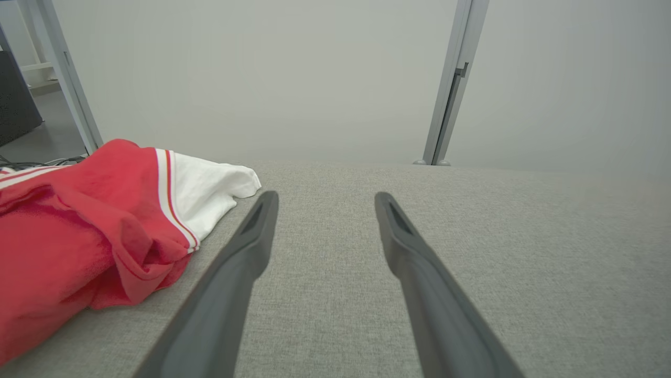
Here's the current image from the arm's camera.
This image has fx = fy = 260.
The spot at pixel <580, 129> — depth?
0.673 m or so.

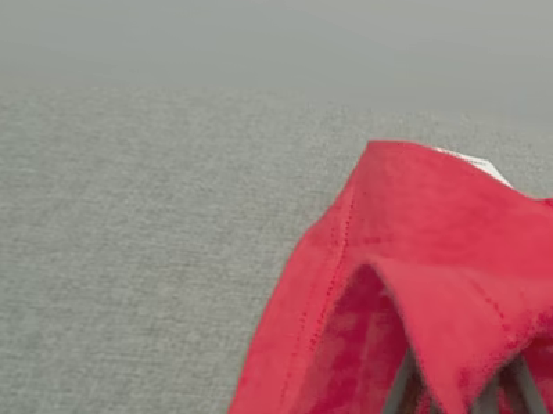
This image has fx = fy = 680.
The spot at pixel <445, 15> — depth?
0.601 m or so.

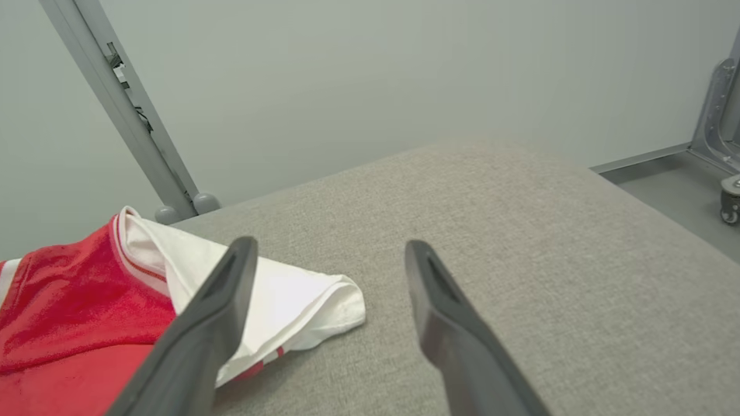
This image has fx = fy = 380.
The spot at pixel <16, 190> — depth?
0.550 m or so.

